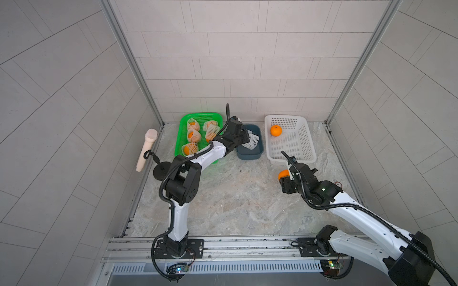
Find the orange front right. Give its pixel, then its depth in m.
(276, 130), 1.122 m
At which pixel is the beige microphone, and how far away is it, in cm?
(151, 134), 76.3 cm
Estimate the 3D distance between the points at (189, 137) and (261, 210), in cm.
56.9
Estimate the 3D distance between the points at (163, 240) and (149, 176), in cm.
41.7
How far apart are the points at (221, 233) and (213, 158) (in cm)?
37.8
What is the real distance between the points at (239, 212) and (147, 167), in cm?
60.4
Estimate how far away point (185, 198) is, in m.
0.52
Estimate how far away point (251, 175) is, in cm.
97.2
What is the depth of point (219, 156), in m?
0.68
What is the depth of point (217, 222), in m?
0.81
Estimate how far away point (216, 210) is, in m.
0.85
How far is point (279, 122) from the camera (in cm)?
114.8
